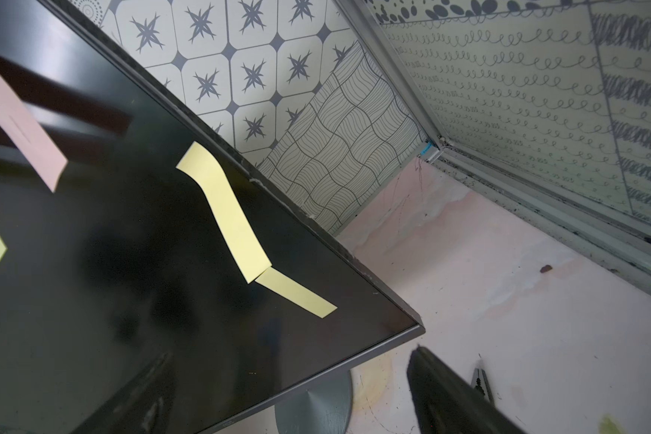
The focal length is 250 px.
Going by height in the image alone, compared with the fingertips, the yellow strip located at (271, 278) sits higher.
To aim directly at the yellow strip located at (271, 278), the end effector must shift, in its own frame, down.
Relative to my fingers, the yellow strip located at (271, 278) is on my left.
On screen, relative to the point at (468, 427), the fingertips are higher.
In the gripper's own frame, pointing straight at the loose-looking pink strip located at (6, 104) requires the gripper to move up.
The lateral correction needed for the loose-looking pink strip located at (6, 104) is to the left.
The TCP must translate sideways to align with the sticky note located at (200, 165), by 5 cm to the left.
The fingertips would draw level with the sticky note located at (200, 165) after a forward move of 7 cm.
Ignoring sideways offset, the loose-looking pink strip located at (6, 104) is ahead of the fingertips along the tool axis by 5 cm.
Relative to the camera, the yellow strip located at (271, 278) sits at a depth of 19 cm.
